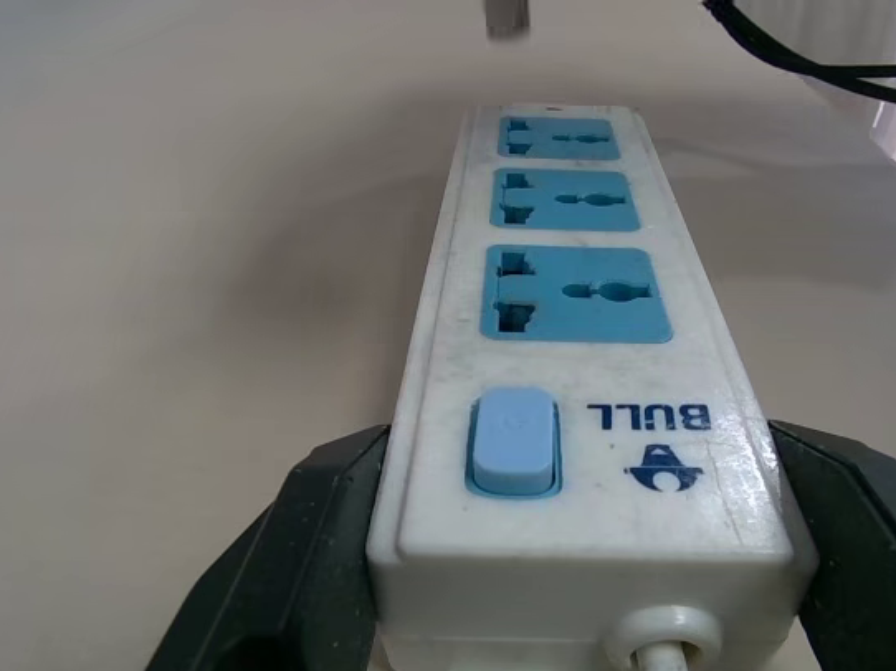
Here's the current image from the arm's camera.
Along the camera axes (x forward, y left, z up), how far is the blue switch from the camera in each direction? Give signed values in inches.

(3.5, 0.0, -0.2)

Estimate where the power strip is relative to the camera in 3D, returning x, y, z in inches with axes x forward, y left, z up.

(3.3, -0.4, -0.5)

